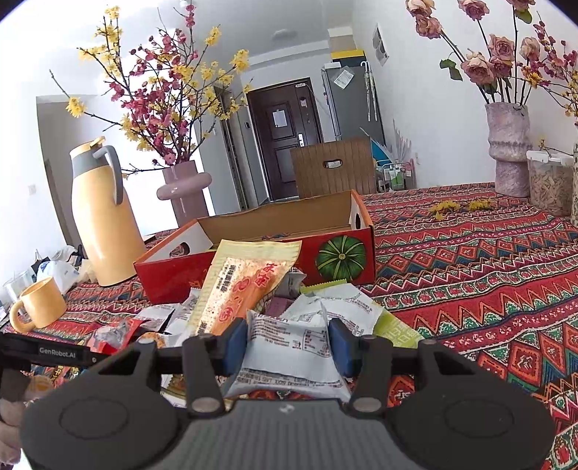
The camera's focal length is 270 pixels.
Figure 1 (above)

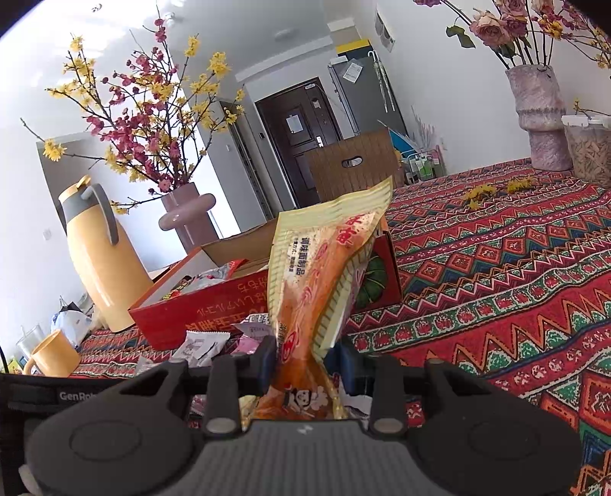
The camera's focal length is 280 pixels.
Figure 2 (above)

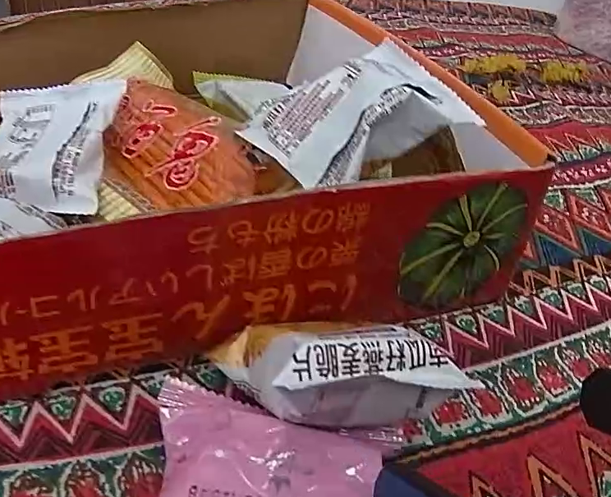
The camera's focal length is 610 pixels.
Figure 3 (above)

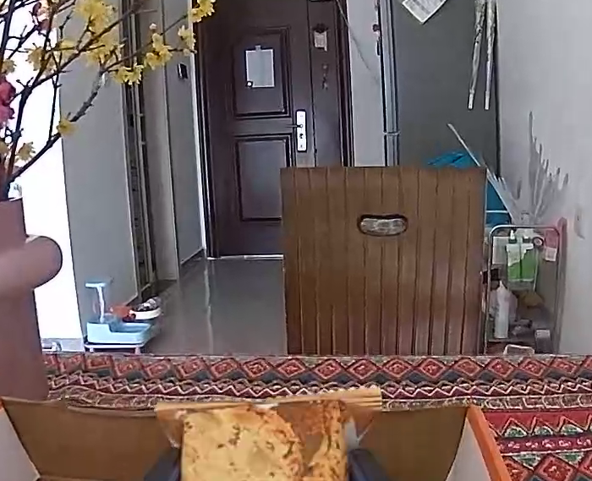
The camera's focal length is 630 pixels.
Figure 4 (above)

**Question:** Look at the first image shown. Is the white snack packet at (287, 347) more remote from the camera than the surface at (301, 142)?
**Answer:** No

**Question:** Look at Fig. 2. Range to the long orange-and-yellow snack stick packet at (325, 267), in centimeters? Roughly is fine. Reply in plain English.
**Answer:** 13 cm, roughly.

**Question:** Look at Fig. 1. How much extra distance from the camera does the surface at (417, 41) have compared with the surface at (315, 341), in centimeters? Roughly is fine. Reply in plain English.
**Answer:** Close to 101 cm.

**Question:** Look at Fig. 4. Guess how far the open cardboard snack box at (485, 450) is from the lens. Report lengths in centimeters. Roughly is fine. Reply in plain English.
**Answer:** Estimated at 31 cm.

